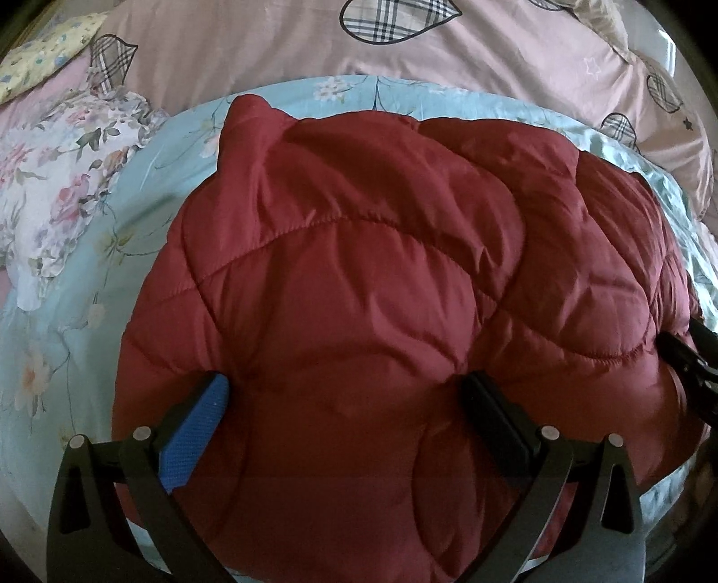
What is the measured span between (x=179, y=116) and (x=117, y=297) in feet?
1.273

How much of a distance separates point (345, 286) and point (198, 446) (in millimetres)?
81

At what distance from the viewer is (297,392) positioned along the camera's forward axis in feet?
0.320

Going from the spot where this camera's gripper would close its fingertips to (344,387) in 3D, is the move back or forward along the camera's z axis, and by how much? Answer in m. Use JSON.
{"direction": "back", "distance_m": 0.036}

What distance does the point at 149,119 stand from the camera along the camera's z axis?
37.3 centimetres

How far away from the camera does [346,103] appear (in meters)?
0.338

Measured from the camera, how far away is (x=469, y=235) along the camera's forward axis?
4.20 inches

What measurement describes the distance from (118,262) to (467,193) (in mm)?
335

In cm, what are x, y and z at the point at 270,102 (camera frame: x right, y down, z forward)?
(-11.7, -29.8, 34.6)

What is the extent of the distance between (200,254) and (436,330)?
106mm

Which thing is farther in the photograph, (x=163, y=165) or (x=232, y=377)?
(x=163, y=165)

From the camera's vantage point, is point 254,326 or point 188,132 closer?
point 254,326

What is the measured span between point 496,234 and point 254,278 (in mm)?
106

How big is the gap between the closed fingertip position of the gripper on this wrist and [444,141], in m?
0.158

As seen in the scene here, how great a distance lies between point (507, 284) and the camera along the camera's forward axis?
0.105 meters

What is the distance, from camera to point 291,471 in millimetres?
84

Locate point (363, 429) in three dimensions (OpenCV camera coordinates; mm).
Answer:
(6, 48, 90)

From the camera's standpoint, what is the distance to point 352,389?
0.094m

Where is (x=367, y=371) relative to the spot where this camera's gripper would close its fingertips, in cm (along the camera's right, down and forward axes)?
(0.8, -0.7, -3.5)

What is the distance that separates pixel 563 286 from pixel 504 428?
0.066 meters

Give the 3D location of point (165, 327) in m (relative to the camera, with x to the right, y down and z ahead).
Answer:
(-0.081, 0.015, 0.105)

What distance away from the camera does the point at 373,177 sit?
0.122 meters

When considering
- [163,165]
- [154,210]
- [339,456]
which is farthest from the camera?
[163,165]

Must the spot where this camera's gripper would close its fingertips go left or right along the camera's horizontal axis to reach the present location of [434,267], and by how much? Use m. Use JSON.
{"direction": "right", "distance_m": 0.036}

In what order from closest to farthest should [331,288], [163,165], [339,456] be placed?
[339,456] < [331,288] < [163,165]

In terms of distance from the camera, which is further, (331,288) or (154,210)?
(154,210)

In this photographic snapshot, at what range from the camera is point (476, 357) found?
10.4 centimetres
